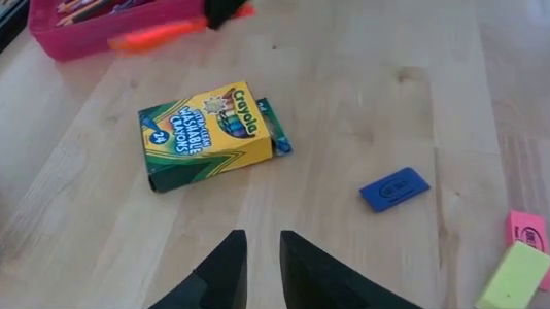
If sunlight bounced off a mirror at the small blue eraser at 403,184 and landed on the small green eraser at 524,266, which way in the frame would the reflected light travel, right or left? right
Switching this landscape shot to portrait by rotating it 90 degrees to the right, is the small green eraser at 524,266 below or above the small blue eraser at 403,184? below
